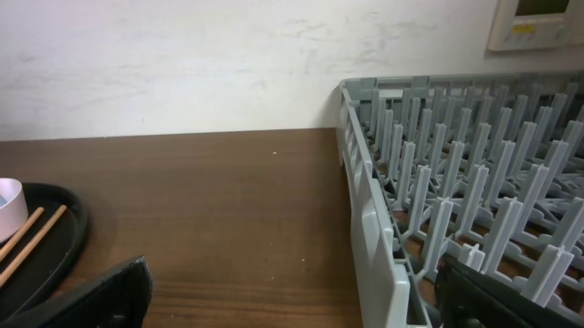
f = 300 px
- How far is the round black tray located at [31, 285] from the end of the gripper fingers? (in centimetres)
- I'd put it at 34.4cm.
